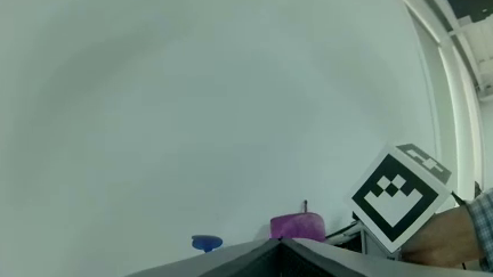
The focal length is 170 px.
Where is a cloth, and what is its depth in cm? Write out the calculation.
Position in the image: (297, 226)
Edges: (271, 224), (325, 226)
Apparent size = sqrt((325 - 271)^2 + (226 - 224)^2) = 54 px
Actual size ≈ 8.4 cm
Depth = focal length * actual size / apparent size = 170 * 8.4 / 54 = 26.4 cm
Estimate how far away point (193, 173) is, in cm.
23.8
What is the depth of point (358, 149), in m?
0.372
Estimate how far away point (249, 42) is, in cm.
28.8
